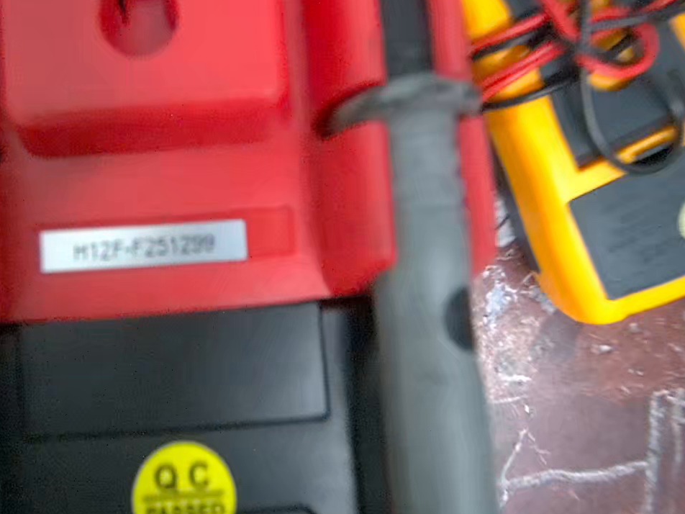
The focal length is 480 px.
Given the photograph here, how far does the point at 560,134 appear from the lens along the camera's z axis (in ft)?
0.575

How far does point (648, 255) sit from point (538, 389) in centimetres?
6.3

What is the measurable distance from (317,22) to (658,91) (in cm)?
15.3

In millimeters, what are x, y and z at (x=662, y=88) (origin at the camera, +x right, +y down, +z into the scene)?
(92, -49, 175)

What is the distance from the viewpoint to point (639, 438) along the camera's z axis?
0.228 meters

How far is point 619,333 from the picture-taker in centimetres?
22.4

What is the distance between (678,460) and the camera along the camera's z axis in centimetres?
23.1

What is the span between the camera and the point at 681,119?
17.6 cm

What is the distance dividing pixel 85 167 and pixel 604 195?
168 mm

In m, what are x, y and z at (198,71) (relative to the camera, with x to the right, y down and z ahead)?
(-0.016, -0.019, 0.051)

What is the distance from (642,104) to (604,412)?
0.110 meters

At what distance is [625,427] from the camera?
227 mm

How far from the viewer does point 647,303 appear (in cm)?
19.2

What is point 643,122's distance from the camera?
17.8 centimetres

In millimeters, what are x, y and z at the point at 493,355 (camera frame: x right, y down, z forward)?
(55, 35, 218)

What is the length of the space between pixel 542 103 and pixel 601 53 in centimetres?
1.9

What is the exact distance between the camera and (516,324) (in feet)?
0.715

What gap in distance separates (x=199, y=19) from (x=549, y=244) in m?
0.161
